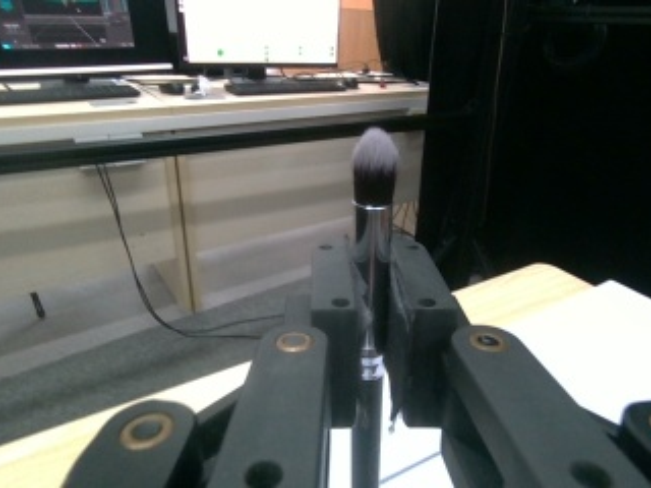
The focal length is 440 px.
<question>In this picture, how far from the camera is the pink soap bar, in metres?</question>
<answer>There isn't a pink soap bar in this view.</answer>
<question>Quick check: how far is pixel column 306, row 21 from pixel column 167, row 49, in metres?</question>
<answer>0.52 m</answer>
